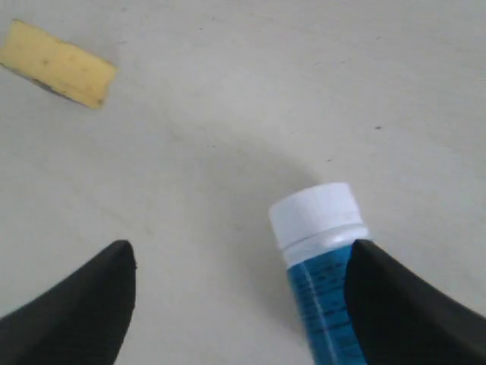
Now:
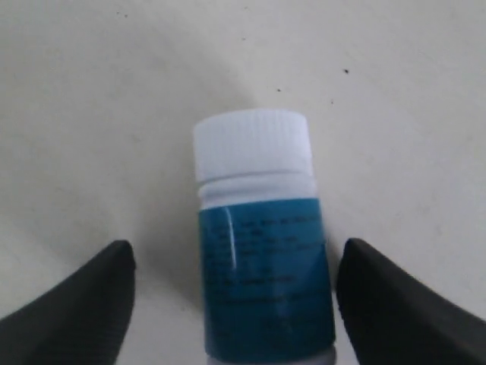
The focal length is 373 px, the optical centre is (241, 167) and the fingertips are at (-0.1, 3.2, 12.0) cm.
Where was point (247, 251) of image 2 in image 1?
[318, 293]
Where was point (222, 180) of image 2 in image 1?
[295, 244]
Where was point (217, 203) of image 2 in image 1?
[296, 261]
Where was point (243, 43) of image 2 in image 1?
[294, 135]
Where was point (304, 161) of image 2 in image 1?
[349, 215]
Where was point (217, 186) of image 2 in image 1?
[293, 249]
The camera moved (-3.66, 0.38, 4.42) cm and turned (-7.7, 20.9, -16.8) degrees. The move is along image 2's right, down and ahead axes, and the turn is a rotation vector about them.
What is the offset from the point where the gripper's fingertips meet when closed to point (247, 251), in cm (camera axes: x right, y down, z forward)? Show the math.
Match in image 1: (318, 293)
Lens distortion: small
Without the rotation = (318, 293) rotated by (7.7, -20.9, 16.8) degrees = (150, 237)
Shift in x = 150 - 247 = -97 px
Pixels from centre = 150 - 241 = -91 px
Depth = (focal length × move right - pixels from centre × move ahead) / shift = (373 × (-3.66) - (-91) × 4.42) / (-97) = (-1365.18 - (-402.22)) / (-97) = -962.96 / (-97) = 9.9 cm
Right of the camera = (x - centre x) × depth / focal length = (247 - 241) × 9.9 / 373 = 0.2 cm
Down from the camera = (y - centre y) × depth / focal length = (251 - 167) × 9.9 / 373 = 2.2 cm
Offset = (right, down, depth) - fingertips = (0.2, 2.2, 9.9) - (-0.1, 3.2, 12.0) = (0.3, -1.0, -2.1) cm
Would the fingertips close on that exact spot? maybe
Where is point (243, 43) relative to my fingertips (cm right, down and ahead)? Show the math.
Match in image 1: (294, 135)
Lens distortion: small
Without the rotation = (294, 135) rotated by (7.7, -20.9, 16.8) degrees = (173, 80)
Shift in x = 173 - 243 = -70 px
Pixels from centre = 173 - 241 = -68 px
Depth = (focal length × move right - pixels from centre × move ahead) / shift = (373 × (-3.66) - (-68) × 4.42) / (-70) = (-1365.18 - (-300.56)) / (-70) = -1064.62 / (-70) = 15.2 cm
Right of the camera = (x - centre x) × depth / focal length = (243 - 241) × 15.2 / 373 = 0.1 cm
Down from the camera = (y - centre y) × depth / focal length = (43 - 167) × 15.2 / 373 = -5.1 cm
Offset = (right, down, depth) - fingertips = (0.1, -5.1, 15.2) - (-0.1, 3.2, 12.0) = (0.2, -8.3, 3.2) cm
Would the fingertips close on that exact spot? no
